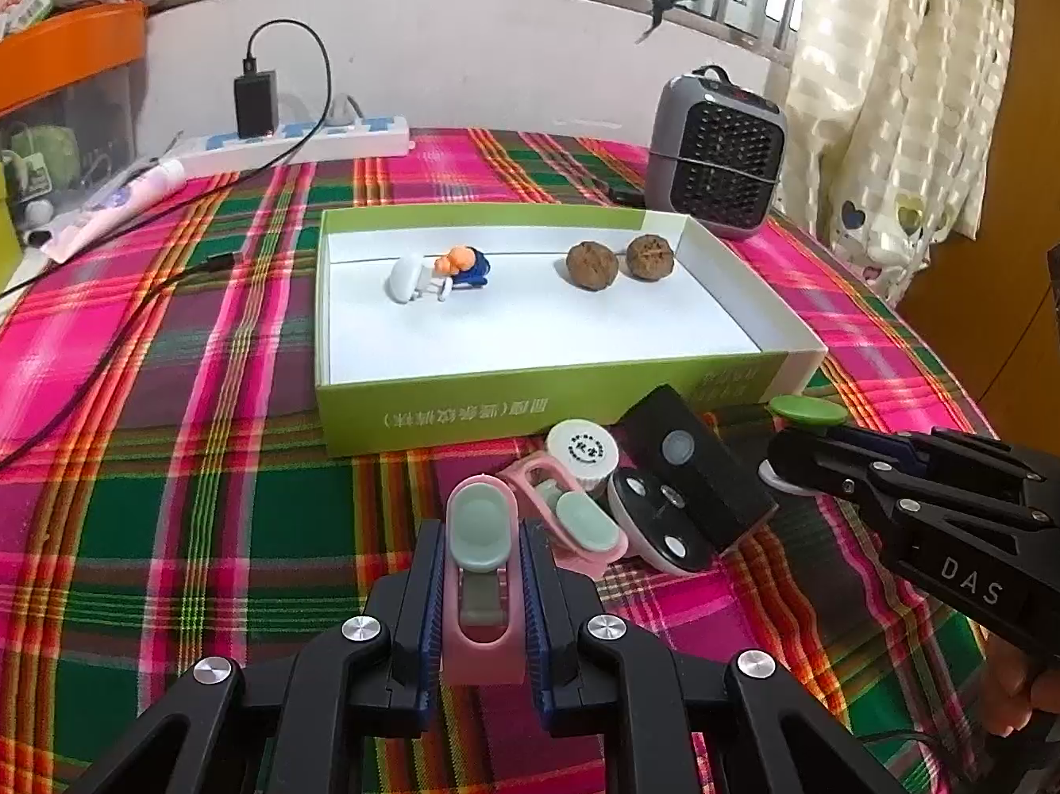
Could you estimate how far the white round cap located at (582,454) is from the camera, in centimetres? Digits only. 17
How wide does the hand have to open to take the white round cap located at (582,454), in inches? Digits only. 1
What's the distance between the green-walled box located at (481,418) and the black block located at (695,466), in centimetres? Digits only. 8
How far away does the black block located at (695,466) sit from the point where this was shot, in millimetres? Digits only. 165
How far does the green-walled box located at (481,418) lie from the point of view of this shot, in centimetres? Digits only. 18
